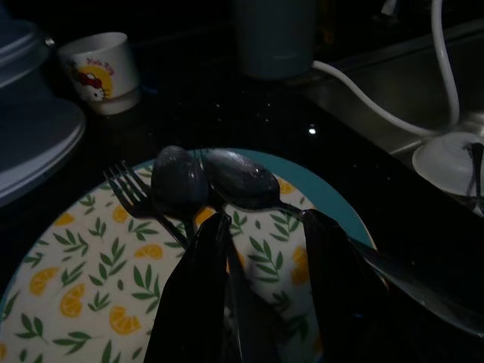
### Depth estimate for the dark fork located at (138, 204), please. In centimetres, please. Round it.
approx. 21 centimetres

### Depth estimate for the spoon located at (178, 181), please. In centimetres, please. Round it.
approx. 19 centimetres

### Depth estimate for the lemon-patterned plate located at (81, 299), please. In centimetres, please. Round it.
approx. 18 centimetres

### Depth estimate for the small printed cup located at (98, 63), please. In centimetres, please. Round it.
approx. 34 centimetres

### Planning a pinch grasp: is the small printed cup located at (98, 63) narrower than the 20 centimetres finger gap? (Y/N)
Y

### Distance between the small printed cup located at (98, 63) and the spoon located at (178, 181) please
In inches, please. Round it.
approx. 9 inches

